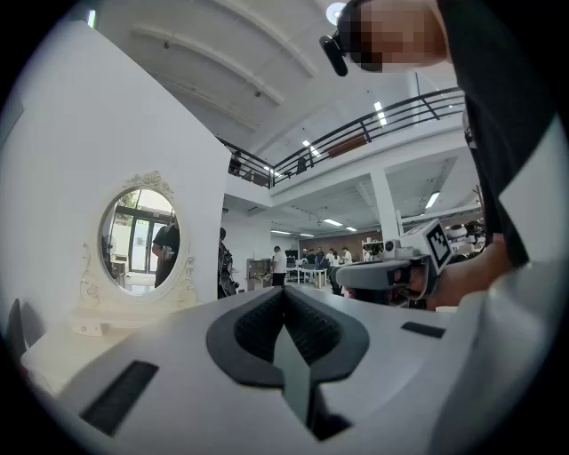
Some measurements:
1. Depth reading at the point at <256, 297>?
Close to 0.09 m.
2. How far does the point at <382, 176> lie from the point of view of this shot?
The depth is 1.67 m.
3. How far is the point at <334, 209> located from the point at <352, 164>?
That's roughly 2.03 m.
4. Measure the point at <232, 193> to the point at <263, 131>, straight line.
Roughly 2.81 m in a straight line.
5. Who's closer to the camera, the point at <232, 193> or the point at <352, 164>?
The point at <352, 164> is closer to the camera.
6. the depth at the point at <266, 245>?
I'd say 4.36 m.
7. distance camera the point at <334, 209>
That's 3.96 m.
